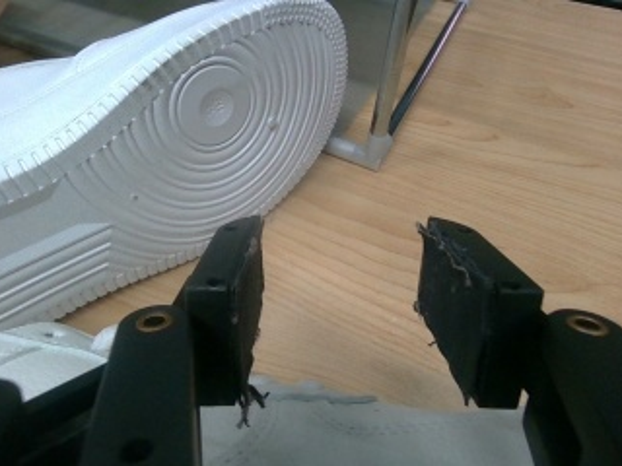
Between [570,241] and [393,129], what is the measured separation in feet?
0.406

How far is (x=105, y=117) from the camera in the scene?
5.57 inches

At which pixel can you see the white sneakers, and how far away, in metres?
(84, 166), 0.147 metres

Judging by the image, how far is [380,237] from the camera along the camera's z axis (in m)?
0.235

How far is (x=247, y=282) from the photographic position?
0.084 m

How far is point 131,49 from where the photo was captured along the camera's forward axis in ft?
0.502

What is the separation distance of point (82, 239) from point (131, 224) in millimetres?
20

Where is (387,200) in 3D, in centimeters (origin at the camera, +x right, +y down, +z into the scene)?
(4.5, -1.9, 25.2)

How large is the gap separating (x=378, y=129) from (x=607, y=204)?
146mm

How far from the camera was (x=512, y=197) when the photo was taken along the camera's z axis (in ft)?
0.846

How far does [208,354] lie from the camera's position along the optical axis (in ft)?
0.246

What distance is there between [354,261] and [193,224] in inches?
3.34

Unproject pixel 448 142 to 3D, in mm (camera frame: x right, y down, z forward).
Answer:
(92, -61, 285)

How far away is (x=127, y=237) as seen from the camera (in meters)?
0.180

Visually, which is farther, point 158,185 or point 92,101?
point 158,185

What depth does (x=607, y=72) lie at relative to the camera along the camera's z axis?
0.349 meters

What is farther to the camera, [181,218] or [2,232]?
[181,218]

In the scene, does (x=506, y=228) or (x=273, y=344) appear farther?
(x=506, y=228)
